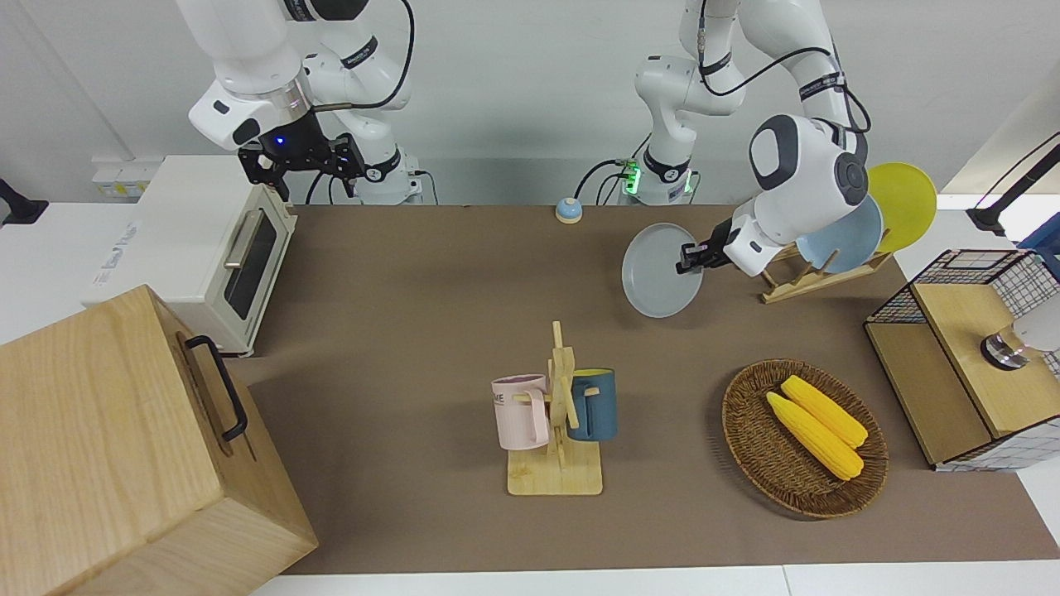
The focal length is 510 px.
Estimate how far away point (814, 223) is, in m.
0.720
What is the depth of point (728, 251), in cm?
78.0
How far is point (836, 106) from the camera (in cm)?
78.9
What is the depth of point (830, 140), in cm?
74.8
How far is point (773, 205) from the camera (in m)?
0.748
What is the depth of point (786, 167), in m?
0.720
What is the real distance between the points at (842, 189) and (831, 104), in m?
0.202
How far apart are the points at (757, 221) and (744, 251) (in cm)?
4.9
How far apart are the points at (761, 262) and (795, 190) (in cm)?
12.2
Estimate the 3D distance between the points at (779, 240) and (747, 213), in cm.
6.3
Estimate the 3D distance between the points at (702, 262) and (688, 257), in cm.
4.0
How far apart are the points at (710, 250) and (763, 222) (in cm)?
11.6
